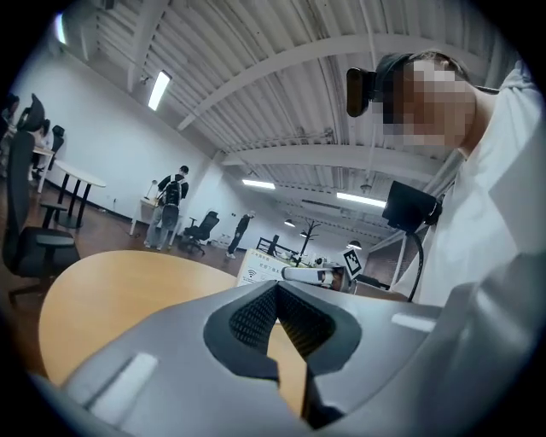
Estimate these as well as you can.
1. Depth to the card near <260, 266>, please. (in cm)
I'd estimate 22.5 centimeters.
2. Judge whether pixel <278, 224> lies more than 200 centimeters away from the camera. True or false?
true
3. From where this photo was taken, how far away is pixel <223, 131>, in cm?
Approximately 290.6 centimeters.
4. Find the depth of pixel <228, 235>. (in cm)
Depth: 495.6 centimeters.
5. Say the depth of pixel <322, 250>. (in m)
Looks like 4.786 meters.
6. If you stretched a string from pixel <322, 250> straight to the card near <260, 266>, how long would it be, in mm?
Best guess: 5088 millimeters.
